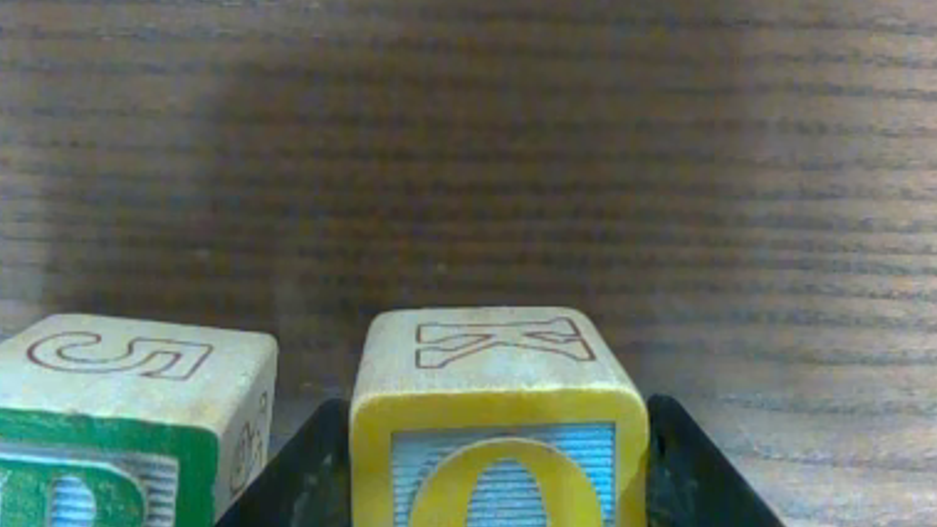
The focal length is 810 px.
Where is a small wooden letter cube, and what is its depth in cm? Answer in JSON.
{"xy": [495, 404], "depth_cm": 7.8}
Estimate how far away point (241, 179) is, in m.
0.106
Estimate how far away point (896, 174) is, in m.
0.112
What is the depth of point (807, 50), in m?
0.109
